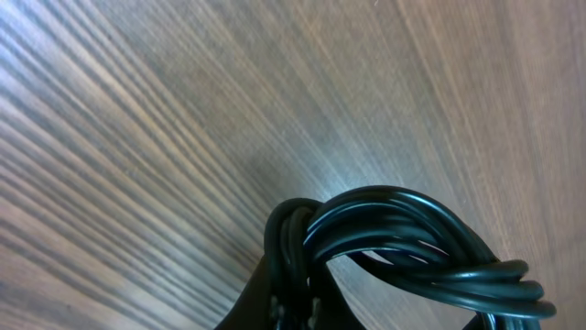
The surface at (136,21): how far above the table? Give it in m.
It's 0.000 m up.
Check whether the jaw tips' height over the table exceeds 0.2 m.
No.
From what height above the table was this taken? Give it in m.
It's 0.157 m up.
